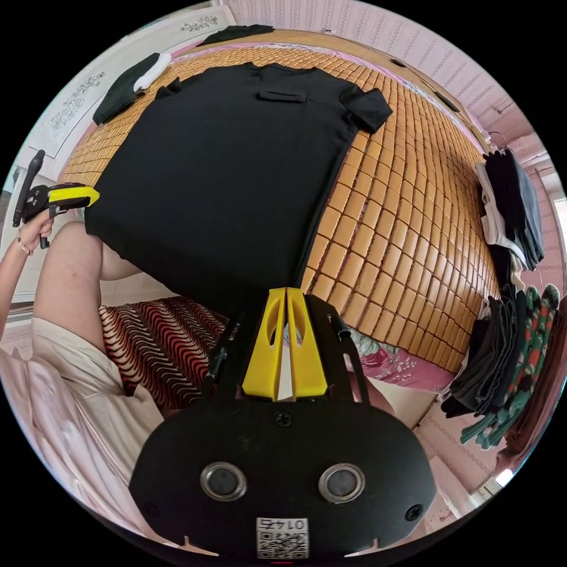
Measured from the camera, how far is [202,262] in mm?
161

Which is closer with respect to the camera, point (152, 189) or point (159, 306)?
point (152, 189)

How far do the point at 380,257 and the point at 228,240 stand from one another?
0.163 m

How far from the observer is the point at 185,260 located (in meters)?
0.163

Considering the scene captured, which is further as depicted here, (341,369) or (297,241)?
(297,241)

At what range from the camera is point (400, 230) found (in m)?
0.162

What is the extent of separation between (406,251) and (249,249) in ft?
0.587

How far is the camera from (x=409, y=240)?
16.3cm

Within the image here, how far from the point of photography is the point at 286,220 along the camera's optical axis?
15.4 centimetres

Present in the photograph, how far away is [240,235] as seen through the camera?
0.155m

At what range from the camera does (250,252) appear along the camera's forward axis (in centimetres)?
15.6

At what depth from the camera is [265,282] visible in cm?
15.9

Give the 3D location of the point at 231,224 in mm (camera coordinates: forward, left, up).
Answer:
(154, 54, 65)

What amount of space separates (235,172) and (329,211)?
0.367 feet

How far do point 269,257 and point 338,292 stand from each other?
0.252 feet

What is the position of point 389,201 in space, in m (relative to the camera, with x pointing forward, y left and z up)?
(0.160, -0.126, 0.106)

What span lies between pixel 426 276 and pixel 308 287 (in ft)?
0.517

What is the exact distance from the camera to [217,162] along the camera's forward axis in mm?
150

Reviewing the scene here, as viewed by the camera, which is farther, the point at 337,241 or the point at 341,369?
the point at 337,241

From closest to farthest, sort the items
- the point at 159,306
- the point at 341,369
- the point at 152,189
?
the point at 341,369
the point at 152,189
the point at 159,306

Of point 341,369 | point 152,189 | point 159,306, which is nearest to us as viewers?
point 341,369

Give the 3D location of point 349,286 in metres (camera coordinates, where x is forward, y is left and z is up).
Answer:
(0.163, -0.066, 0.004)

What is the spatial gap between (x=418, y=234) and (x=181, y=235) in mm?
284
